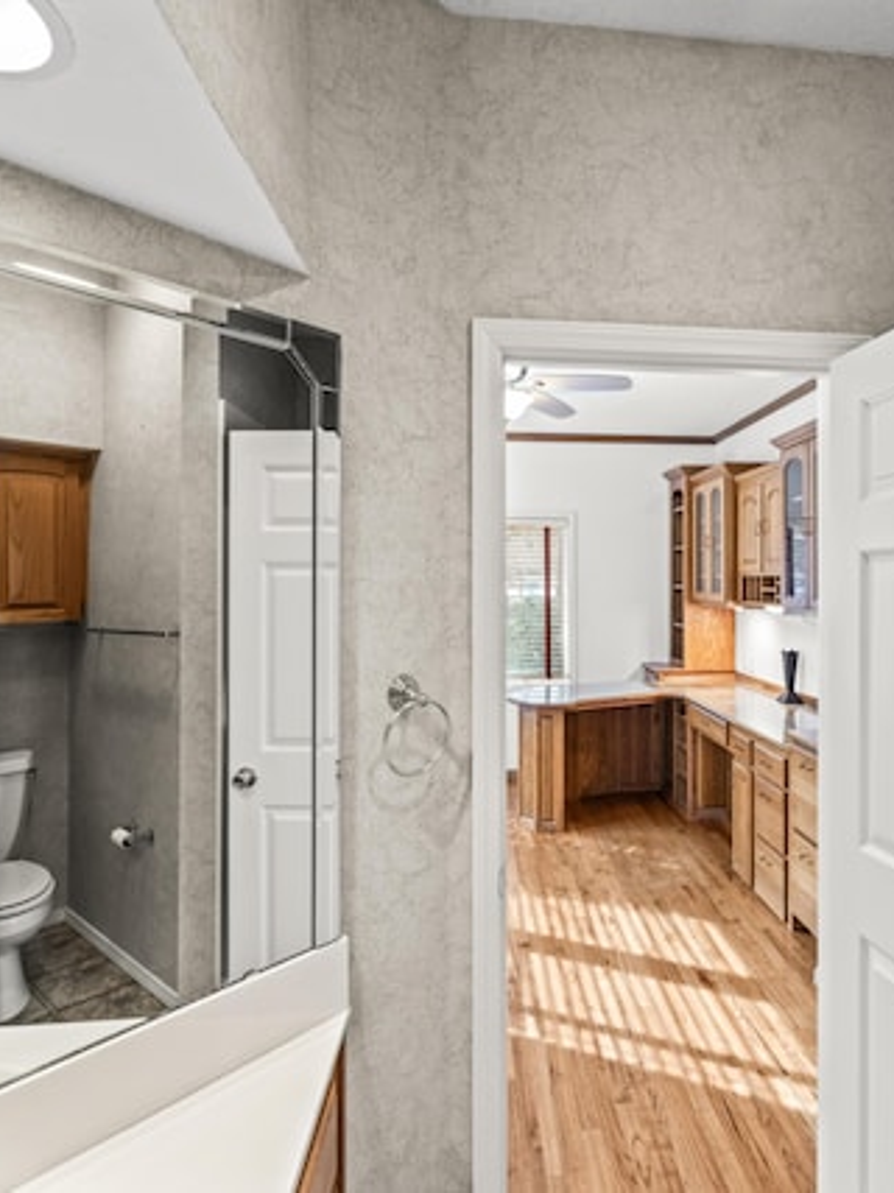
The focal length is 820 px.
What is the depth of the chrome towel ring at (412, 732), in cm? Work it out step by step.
Opposite edges: (412, 674), (405, 778)
True size ≈ 20.0 cm
Apparent size = sqrt((412 - 405)^2 + (778 - 674)^2) = 104 px
Distance = focal length * true size / apparent size = 820 * 20.0 / 104 = 157.7 cm
